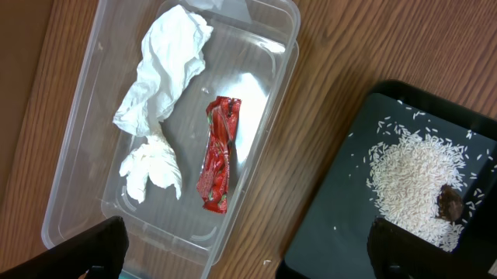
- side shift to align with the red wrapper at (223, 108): 29 millimetres left
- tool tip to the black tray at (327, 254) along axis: 159 millimetres
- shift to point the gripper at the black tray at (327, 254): 103 millimetres right, 197 millimetres down
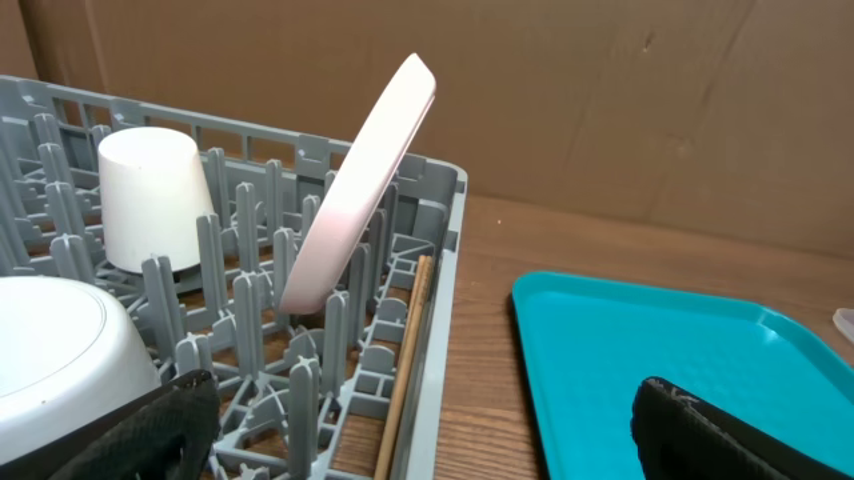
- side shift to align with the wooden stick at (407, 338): 14 millimetres left
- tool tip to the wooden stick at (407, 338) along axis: 177 millimetres
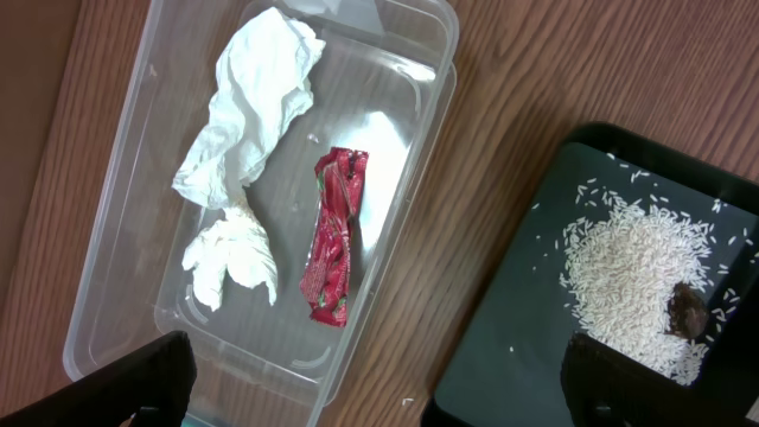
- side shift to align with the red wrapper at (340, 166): 29 millimetres left
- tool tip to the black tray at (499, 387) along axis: 159 millimetres
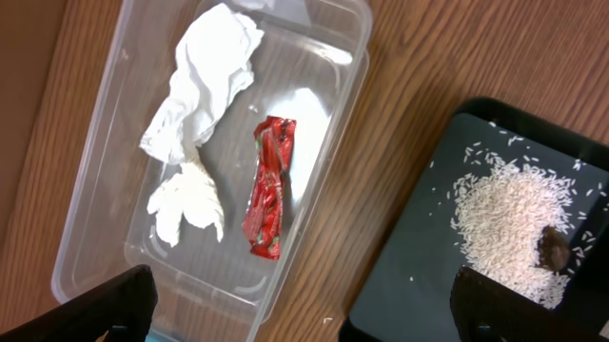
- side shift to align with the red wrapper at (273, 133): 29 millimetres left
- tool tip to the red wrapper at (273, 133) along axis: 220 millimetres
